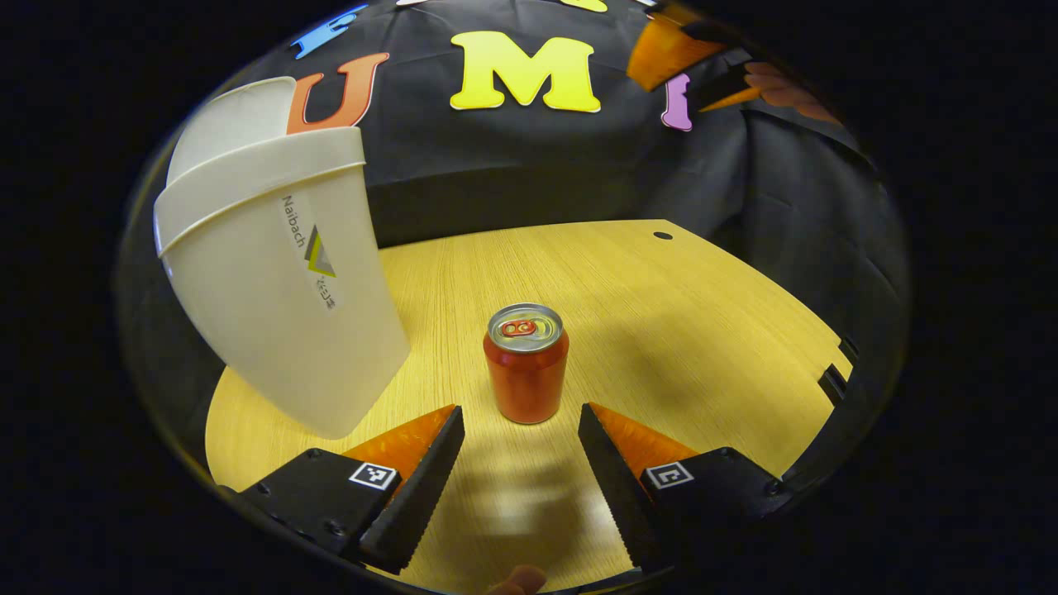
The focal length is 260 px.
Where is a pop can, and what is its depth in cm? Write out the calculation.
Location: (526, 364)
Edge pixels: (487, 364), (566, 364)
Size in pixels = 566 - 487 = 79 px
Real size: about 5.2 cm
Distance from the camera = focal length * real size / size in pixels = 260 * 5.2 / 79 = 17.1 cm
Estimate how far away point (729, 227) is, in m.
0.66
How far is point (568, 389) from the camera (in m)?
0.24
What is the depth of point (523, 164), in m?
0.48
